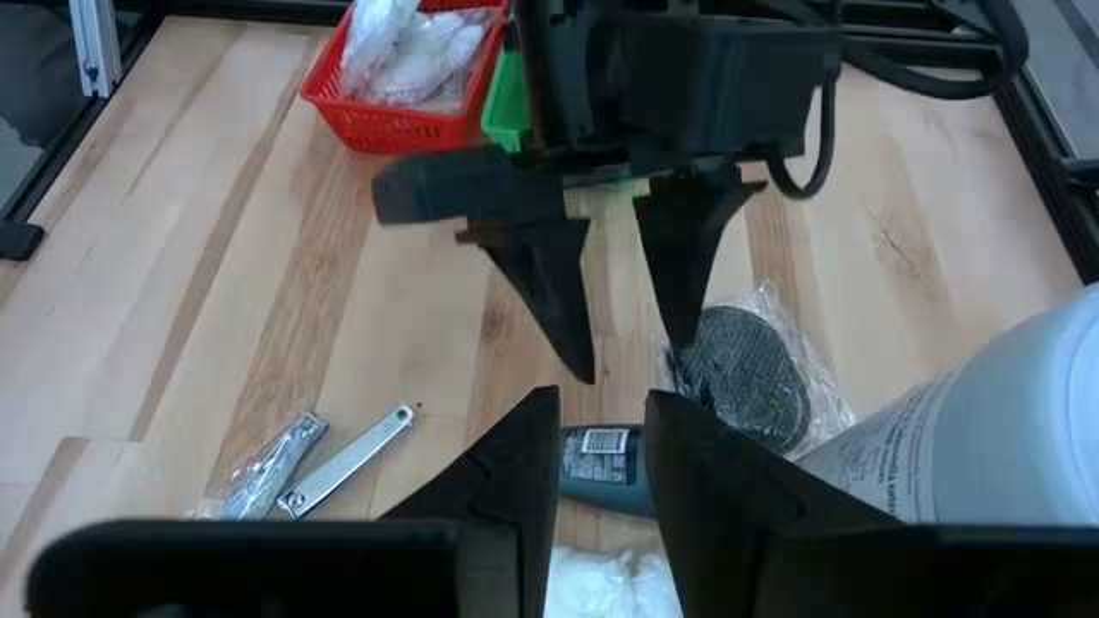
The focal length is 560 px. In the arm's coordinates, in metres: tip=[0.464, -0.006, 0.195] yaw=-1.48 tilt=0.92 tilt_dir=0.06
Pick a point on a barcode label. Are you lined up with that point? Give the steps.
Barcode label: at (605, 440)
Spot straight below the gripper: (559, 559)
Error right in the picture: about 0.022 m
Error up in the picture: about 0.052 m
Picture right, in the arm's axes = (cos(yaw), sin(yaw)) = (cos(-1.48), sin(-1.48)) = (0.091, -0.996)
Picture up, in the arm's axes = (-sin(yaw), cos(yaw)) = (0.996, 0.091)
Move = error right * picture right + error up * picture up = 0.022 * (0.091, -0.996) + 0.052 * (0.996, 0.091) = (0.054, -0.017) m
Target = tip + move = (0.464, -0.006) + (0.054, -0.017) = (0.518, -0.023) m
Length of the move = sqrt(0.054^2 + (-0.017)^2) = 0.057 m
Lined up (within 0.02 m)? 0.057 >= 0.02, so no
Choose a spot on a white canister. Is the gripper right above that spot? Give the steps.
White canister: at (974, 454)
Spot straight below the gripper: (559, 559)
Error right in the picture: about 0.076 m
Error up in the picture: about -0.007 m (as if seen from straight overhead; perspective puts the point's pixel above the landing spot)
Picture right, in the arm's axes = (cos(yaw), sin(yaw)) = (cos(-1.48), sin(-1.48)) = (0.091, -0.996)
Picture up, in the arm's axes = (-sin(yaw), cos(yaw)) = (0.996, 0.091)
Move = error right * picture right + error up * picture up = 0.076 * (0.091, -0.996) + (-0.007) * (0.996, 0.091) = (0.000, -0.076) m
Target = tip + move = (0.464, -0.006) + (0.000, -0.076) = (0.464, -0.082) m
Length of the move = sqrt(0.000^2 + (-0.076)^2) = 0.076 m
Lined up (within 0.02 m)? 0.076 >= 0.02, so no
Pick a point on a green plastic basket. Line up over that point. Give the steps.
Green plastic basket: at (509, 100)
Spot straight below the gripper: (559, 559)
Error right in the picture: about -0.036 m
Error up in the picture: about 0.302 m
Picture right, in the arm's axes = (cos(yaw), sin(yaw)) = (cos(-1.48), sin(-1.48)) = (0.091, -0.996)
Picture up, in the arm's axes = (-sin(yaw), cos(yaw)) = (0.996, 0.091)
Move = error right * picture right + error up * picture up = -0.036 * (0.091, -0.996) + 0.302 * (0.996, 0.091) = (0.298, 0.063) m
Target = tip + move = (0.464, -0.006) + (0.298, 0.063) = (0.762, 0.057) m
Length of the move = sqrt(0.298^2 + 0.063^2) = 0.305 m
Lined up already (within 0.02 m)? 0.305 >= 0.02, so no
